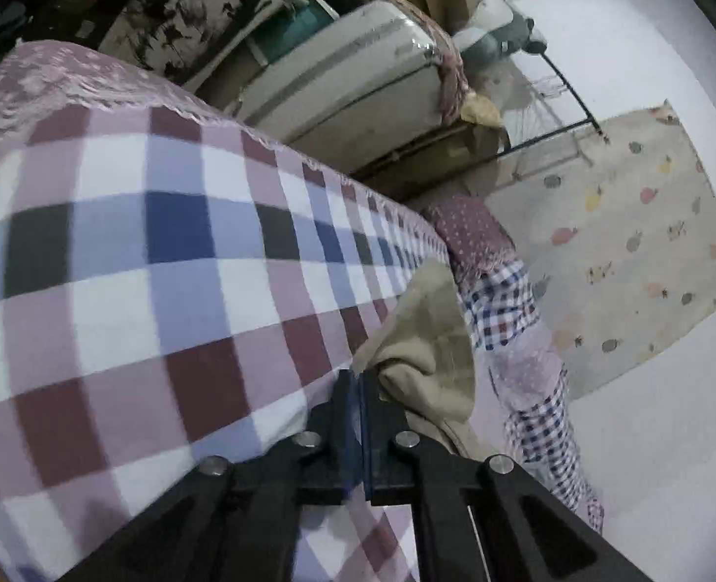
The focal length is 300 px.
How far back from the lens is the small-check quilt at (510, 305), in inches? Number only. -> 31.3
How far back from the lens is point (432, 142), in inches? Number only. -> 41.7
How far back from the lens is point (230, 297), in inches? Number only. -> 3.7
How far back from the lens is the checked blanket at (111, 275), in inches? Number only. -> 2.3
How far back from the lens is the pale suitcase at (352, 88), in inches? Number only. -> 26.0
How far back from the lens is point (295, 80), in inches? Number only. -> 28.2
